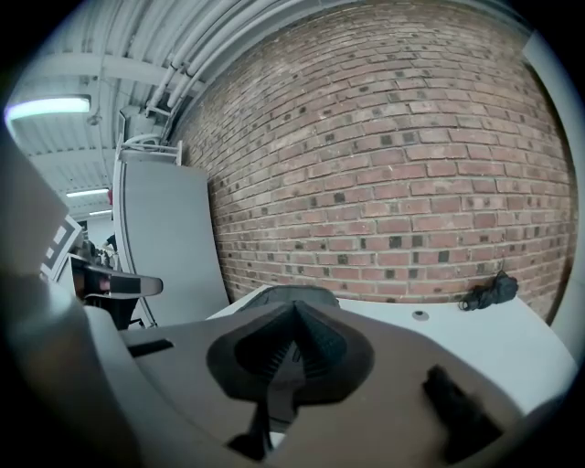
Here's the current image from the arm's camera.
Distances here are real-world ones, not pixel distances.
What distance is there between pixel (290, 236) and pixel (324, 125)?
around 490 mm
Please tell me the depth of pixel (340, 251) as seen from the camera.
around 521 mm
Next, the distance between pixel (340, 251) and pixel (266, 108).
around 801 mm
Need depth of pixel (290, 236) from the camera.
around 623 mm
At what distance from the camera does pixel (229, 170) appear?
around 765 mm
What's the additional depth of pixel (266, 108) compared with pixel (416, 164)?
around 230 mm
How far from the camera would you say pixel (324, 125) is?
around 458 mm
